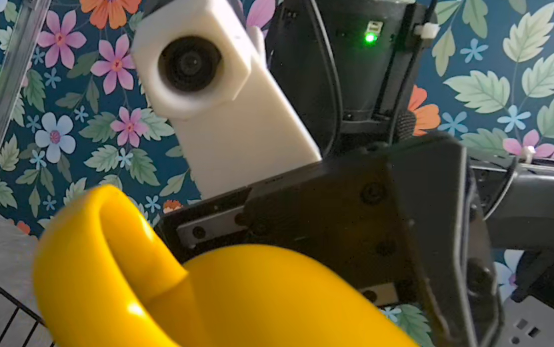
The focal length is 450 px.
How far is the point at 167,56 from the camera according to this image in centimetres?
16.1

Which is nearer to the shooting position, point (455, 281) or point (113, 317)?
point (113, 317)

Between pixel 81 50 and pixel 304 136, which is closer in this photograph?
pixel 304 136

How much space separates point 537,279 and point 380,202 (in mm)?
318

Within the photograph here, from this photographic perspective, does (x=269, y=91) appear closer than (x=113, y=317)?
No

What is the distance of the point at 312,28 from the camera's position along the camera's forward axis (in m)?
0.24

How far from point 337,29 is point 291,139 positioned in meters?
0.07

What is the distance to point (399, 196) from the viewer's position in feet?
0.52

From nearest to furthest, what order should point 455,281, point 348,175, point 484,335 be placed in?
point 455,281, point 484,335, point 348,175

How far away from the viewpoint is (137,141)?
78.1cm

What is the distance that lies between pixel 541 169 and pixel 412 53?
126 millimetres

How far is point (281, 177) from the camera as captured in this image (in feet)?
0.62

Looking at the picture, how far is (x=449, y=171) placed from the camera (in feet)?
0.52

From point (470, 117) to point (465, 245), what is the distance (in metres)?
0.64

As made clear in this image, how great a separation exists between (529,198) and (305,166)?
192 millimetres

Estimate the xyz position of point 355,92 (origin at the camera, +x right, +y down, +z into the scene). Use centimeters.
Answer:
(3.3, -3.6, 25.2)

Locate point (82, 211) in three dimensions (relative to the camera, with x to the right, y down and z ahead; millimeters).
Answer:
(-36, 6, 77)

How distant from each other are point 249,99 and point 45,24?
0.76m

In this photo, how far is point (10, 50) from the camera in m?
0.75

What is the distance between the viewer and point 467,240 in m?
0.17

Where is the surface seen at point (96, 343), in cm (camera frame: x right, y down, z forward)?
(-2.7, 2.4, 6.2)

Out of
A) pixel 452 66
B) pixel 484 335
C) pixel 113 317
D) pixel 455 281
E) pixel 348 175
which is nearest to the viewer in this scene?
pixel 113 317

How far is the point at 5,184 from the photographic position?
0.80 metres
